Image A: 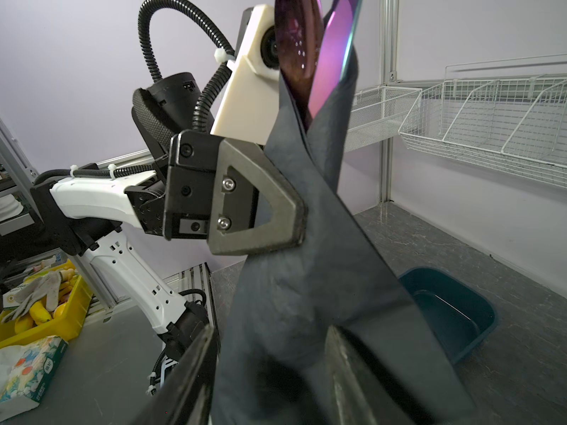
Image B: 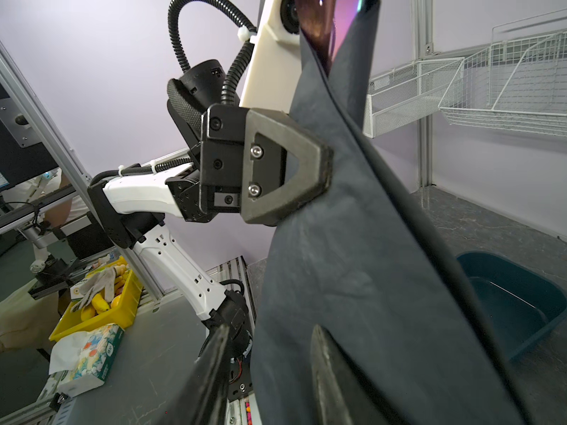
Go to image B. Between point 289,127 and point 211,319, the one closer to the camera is point 289,127.
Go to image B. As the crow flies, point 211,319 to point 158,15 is 64.5 centimetres.
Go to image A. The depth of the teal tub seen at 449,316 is 53.3 centimetres.
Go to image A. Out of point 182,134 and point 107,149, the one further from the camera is point 107,149.
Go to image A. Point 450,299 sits 54.6 centimetres from the camera.
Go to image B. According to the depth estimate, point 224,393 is 8.8 centimetres from the camera.
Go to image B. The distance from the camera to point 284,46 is 14.6 centimetres.
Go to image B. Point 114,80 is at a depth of 54.9 centimetres.
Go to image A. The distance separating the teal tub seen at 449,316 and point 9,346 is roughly 103.6 centimetres.
